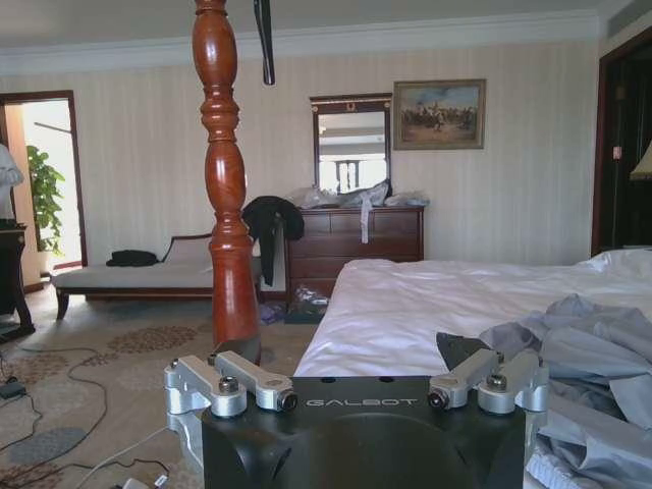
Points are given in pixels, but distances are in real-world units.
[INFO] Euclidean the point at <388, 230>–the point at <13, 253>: 284 centimetres
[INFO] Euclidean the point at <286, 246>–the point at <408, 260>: 102 centimetres
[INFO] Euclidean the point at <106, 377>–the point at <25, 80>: 350 centimetres
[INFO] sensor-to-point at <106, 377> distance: 218 centimetres
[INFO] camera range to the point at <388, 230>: 333 centimetres
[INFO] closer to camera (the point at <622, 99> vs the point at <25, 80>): the point at <622, 99>
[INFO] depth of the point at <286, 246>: 342 centimetres
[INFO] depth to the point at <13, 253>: 292 centimetres
